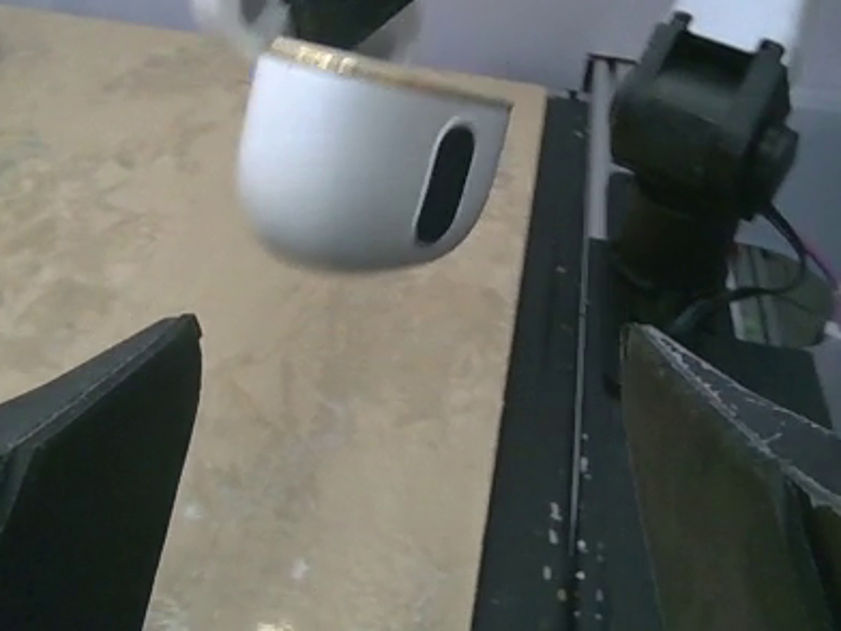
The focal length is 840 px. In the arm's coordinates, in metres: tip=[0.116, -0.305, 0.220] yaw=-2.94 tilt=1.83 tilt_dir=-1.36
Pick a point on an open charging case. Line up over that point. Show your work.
Open charging case: at (352, 170)
Spot straight below the gripper: below the image
Offset right in the image: about -0.008 m
Offset up in the image: about -0.017 m (measured parallel to the ground, though from here the point appears above the landing spot)
Image right, in the arm's axes = (cos(yaw), sin(yaw)) = (cos(-2.94), sin(-2.94)) = (-0.980, -0.200)
Image up, in the arm's axes = (-sin(yaw), cos(yaw)) = (0.200, -0.980)
Move = offset right * image right + offset up * image up = -0.008 * (-0.980, -0.200) + (-0.017) * (0.200, -0.980) = (0.004, 0.018) m
New position = tip + move = (0.116, -0.305) + (0.004, 0.018) = (0.120, -0.287) m
Length of the move = sqrt(0.004^2 + 0.018^2) = 0.018 m
Lined up before the move (within 0.02 m)? 0.018 < 0.02, so yes
